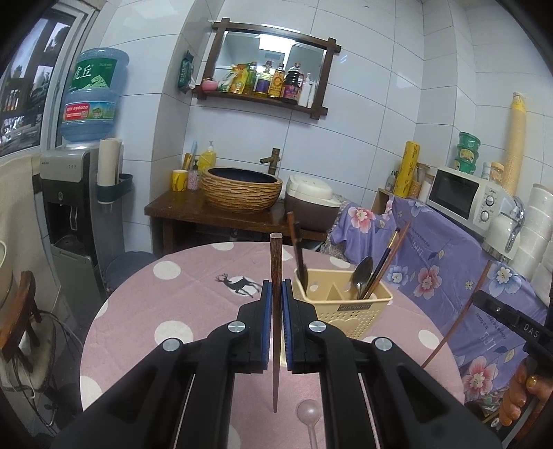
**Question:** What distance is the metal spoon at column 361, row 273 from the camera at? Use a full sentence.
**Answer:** The depth of the metal spoon at column 361, row 273 is 0.308 m.

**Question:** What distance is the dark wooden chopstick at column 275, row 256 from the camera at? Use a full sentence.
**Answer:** The depth of the dark wooden chopstick at column 275, row 256 is 0.110 m.

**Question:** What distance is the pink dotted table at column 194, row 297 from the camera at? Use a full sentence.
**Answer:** The depth of the pink dotted table at column 194, row 297 is 0.396 m.

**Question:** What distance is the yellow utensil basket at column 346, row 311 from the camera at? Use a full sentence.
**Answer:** The depth of the yellow utensil basket at column 346, row 311 is 0.253 m.

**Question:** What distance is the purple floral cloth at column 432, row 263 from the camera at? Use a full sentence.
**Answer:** The depth of the purple floral cloth at column 432, row 263 is 0.748 m.

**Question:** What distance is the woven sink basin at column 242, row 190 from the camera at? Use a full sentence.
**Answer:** The depth of the woven sink basin at column 242, row 190 is 0.810 m.

